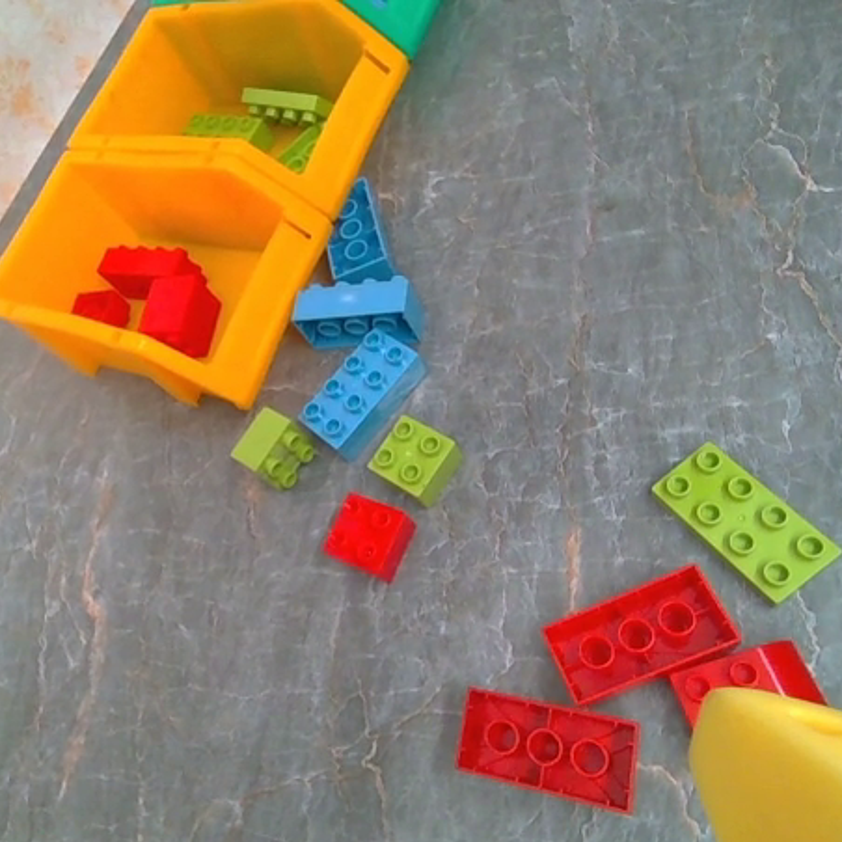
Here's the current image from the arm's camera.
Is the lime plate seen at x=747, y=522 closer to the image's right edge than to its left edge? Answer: yes
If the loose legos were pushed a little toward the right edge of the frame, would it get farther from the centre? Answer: yes
